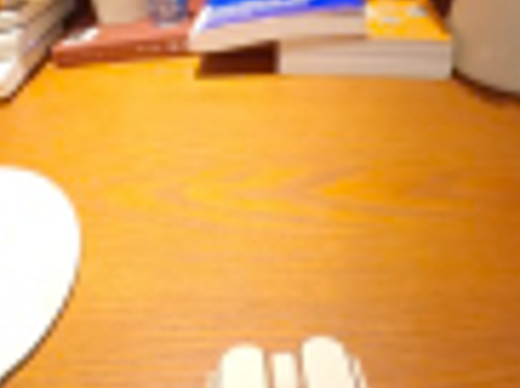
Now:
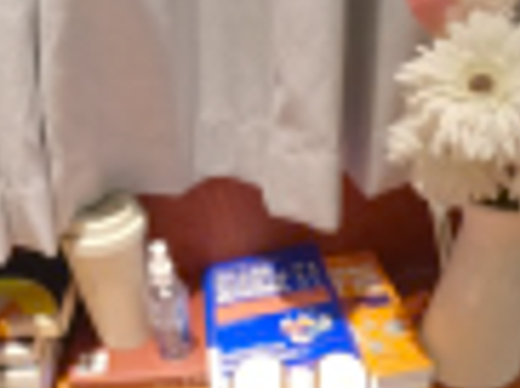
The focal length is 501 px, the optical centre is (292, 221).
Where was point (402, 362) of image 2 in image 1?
[416, 32]
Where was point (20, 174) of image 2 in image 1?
out of view
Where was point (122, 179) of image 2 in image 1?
out of view
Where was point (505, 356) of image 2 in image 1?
out of view
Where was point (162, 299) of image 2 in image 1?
out of view
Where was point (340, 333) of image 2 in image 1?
out of view
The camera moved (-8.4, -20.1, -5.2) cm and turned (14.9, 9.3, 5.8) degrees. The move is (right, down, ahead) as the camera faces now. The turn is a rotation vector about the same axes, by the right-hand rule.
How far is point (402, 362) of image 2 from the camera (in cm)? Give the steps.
Same point in image 1: (416, 32)
Lens distortion: too large to triangulate
Depth ≈ 48.9 cm
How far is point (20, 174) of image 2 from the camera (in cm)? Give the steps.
Same point in image 1: out of view, so can't triangulate
Depth ≈ 35.9 cm
